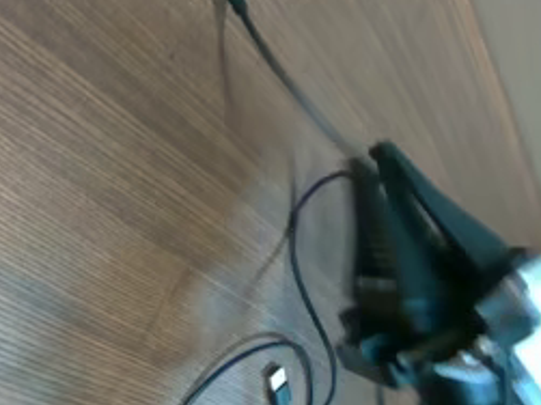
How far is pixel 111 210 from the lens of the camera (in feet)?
1.004

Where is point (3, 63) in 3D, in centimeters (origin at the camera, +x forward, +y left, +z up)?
(25.3, 9.8, 5.0)

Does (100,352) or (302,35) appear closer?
(100,352)

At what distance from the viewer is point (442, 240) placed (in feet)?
1.074

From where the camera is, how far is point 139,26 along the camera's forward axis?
298mm

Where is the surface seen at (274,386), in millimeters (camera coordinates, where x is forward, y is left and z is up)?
(436, -2, -117)

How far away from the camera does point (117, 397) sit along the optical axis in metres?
0.332

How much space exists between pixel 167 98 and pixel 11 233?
0.094m

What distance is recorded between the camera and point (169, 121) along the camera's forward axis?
0.322m

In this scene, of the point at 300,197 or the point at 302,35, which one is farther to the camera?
the point at 300,197

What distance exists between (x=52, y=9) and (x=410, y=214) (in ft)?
0.580

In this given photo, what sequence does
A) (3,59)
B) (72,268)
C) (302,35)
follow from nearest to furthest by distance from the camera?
(3,59) < (72,268) < (302,35)

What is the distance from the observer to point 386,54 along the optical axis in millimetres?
450

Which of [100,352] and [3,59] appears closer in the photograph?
[3,59]

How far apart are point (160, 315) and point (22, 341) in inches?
3.05

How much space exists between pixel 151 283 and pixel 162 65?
10.2cm

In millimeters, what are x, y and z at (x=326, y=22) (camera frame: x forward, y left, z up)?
(396, -30, 98)

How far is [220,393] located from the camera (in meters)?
0.396

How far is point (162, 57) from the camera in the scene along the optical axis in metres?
0.311

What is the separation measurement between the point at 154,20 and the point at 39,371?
0.522ft

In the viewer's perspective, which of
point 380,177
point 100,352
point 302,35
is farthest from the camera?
point 302,35

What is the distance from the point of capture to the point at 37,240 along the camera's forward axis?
0.916 feet

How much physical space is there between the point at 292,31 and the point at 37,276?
0.608ft
